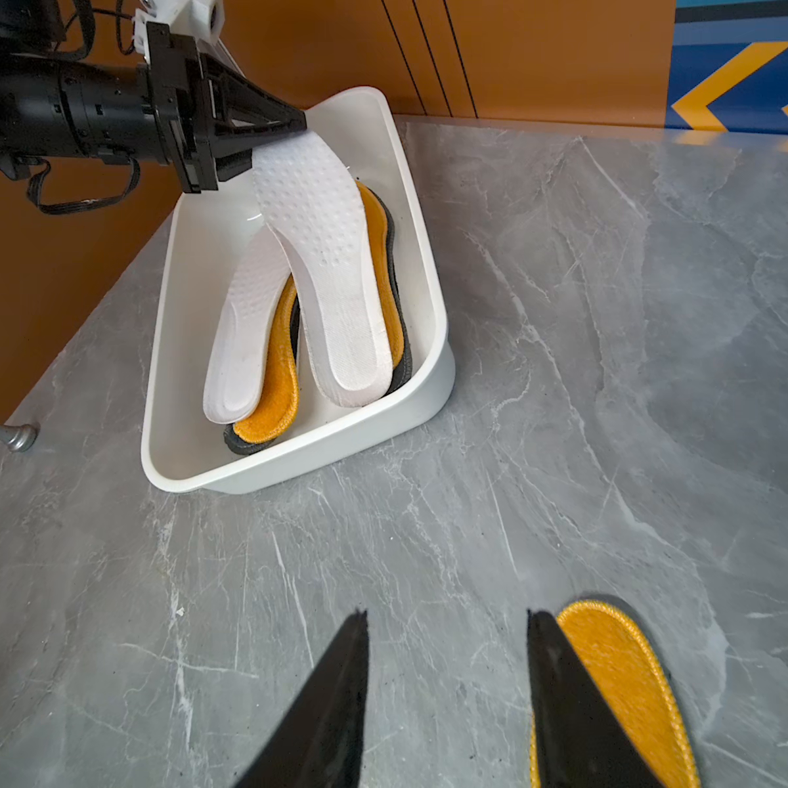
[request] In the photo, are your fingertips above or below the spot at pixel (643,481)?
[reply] The fingertips appear below the spot at pixel (643,481) in the photo.
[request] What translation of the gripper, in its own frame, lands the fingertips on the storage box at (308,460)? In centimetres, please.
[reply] Shift 10.2 cm to the left, 9.9 cm down and 19.8 cm forward.
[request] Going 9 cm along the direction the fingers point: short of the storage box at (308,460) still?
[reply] yep
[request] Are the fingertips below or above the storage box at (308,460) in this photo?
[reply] The fingertips appear below the storage box at (308,460) in the photo.
